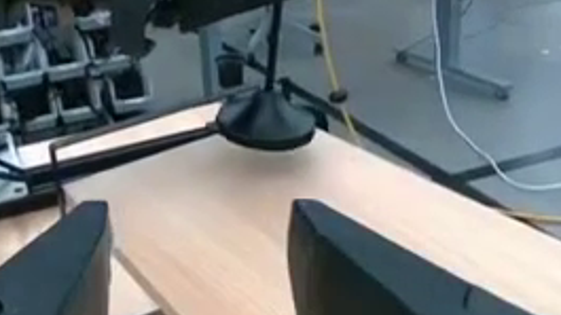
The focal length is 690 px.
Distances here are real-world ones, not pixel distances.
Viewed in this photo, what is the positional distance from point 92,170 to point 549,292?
551mm

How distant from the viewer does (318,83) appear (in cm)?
344.9

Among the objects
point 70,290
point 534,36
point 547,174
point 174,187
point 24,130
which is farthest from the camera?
point 534,36

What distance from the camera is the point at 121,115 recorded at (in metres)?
2.46

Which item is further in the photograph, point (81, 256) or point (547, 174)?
point (547, 174)

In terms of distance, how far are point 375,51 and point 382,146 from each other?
3.712 ft

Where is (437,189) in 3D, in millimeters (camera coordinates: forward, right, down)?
(458, 93, 19)

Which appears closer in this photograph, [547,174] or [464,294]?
[464,294]

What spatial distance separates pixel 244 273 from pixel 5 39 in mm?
2047

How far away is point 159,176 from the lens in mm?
482

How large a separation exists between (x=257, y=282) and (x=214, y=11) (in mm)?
171

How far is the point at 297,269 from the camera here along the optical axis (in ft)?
0.35

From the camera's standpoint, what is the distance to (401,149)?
2.81 meters

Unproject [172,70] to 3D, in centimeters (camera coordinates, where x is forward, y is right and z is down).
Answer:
(355.5, -57.0, -45.6)

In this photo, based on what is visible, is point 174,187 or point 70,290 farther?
point 174,187

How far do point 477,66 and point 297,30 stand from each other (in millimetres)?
1094

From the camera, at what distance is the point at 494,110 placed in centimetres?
309.2

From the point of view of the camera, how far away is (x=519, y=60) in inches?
142.26

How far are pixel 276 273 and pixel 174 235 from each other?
71 millimetres

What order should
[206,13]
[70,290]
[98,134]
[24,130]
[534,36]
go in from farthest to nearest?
1. [534,36]
2. [24,130]
3. [98,134]
4. [206,13]
5. [70,290]

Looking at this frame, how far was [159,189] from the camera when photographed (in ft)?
1.53

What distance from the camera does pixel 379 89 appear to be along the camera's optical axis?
11.060ft

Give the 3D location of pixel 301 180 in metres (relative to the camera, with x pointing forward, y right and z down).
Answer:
(0.470, 0.011, 0.015)
